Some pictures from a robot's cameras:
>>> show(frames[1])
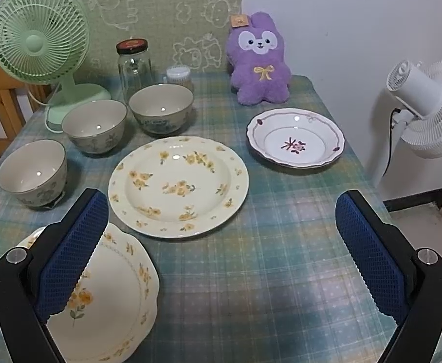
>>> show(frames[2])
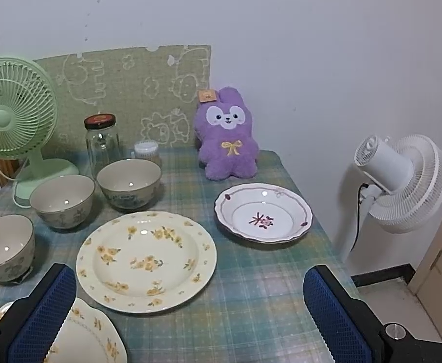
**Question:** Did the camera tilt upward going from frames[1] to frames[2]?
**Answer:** yes

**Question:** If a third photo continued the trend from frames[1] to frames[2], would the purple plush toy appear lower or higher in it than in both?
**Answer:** lower

